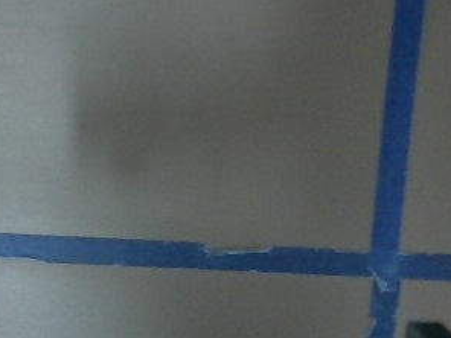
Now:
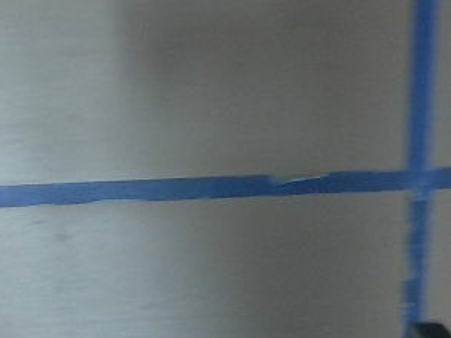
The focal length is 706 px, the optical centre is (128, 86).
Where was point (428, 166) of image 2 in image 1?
[398, 250]
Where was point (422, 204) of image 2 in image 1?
[390, 296]
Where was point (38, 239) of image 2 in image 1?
out of view
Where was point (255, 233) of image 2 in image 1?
[179, 313]
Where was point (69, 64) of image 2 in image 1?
out of view
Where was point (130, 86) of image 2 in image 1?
[38, 117]
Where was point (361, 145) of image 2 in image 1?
[320, 217]
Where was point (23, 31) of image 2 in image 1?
out of view
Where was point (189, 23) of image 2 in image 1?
[120, 46]
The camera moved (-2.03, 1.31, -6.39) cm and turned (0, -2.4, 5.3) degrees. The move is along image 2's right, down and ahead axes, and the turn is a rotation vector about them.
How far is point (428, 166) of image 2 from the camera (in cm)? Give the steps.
Same point in image 1: (398, 250)
Lens distortion: small
With the camera's turn undone = (398, 250) rotated by (0, 2.4, -5.3) degrees = (447, 225)
Parallax in y = 225 - 166 = 59 px
Pixels from centre = 225 - 86 = 139 px
Depth = (focal length · move down - pixels from centre · move ahead) / parallax = (706 · 1.31 - 139 · (-6.39)) / 59 = (924.86 - (-888.21)) / 59 = 1813.07 / 59 = 30.7 cm
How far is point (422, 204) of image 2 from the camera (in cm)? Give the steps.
Same point in image 1: (390, 296)
Lens distortion: small
With the camera's turn undone = (390, 296) rotated by (0, 2.4, -5.3) degrees = (443, 273)
Parallax in y = 273 - 204 = 69 px
Pixels from centre = 273 - 86 = 187 px
Depth = (focal length · move down - pixels from centre · move ahead) / parallax = (706 · 1.31 - 187 · (-6.39)) / 69 = (924.86 - (-1194.93)) / 69 = 2119.79 / 69 = 30.7 cm
